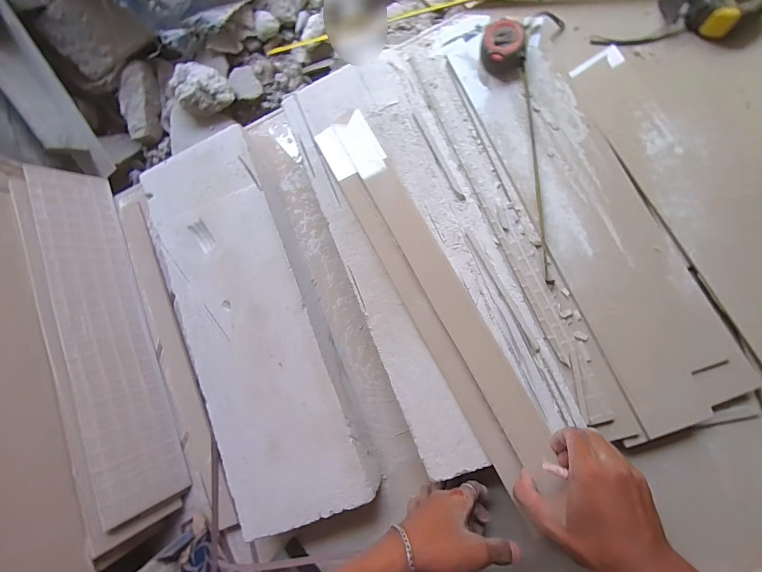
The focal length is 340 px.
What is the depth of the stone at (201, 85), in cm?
69.1
